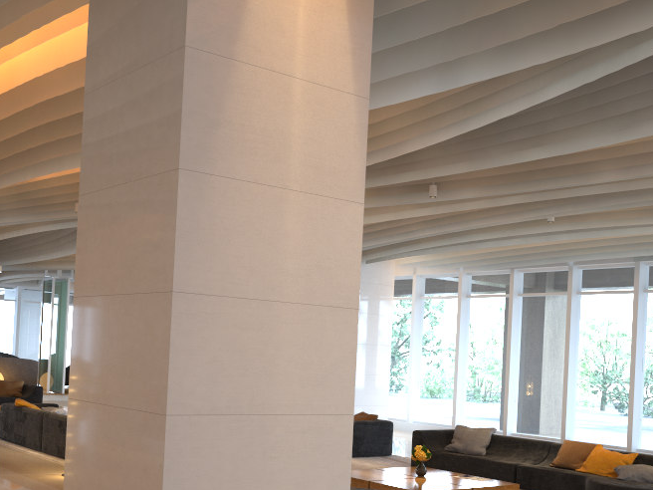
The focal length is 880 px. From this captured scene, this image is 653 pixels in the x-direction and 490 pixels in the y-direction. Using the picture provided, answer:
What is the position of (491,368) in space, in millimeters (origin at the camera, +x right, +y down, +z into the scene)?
(3385, 2542, 18009)

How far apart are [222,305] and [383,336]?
13.8 m

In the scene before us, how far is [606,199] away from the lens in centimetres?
1046

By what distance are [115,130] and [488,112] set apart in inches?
128

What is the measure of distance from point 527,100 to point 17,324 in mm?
26982

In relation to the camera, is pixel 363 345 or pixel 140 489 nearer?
pixel 140 489

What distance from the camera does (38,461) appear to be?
1146cm

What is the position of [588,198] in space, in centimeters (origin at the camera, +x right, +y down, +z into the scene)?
(310, -54, 1061)

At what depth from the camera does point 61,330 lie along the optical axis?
24.4 m

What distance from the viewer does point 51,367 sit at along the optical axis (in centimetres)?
2461

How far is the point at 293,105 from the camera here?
502cm

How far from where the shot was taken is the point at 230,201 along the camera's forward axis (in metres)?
4.71

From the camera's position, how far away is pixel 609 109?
7.45m

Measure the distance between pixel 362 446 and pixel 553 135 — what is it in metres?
7.14

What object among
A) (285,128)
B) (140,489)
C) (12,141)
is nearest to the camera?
(140,489)

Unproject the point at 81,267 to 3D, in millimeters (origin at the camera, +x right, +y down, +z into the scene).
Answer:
(-1494, 137, 5373)

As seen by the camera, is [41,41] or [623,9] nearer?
[623,9]

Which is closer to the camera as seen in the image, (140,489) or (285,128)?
(140,489)

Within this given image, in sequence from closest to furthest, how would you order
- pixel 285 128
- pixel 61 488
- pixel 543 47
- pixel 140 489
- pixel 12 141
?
pixel 140 489
pixel 285 128
pixel 543 47
pixel 61 488
pixel 12 141

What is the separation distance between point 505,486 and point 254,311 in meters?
6.05

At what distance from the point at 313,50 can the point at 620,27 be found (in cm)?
178

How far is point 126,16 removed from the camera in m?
5.20

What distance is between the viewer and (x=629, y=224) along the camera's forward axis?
11740 millimetres
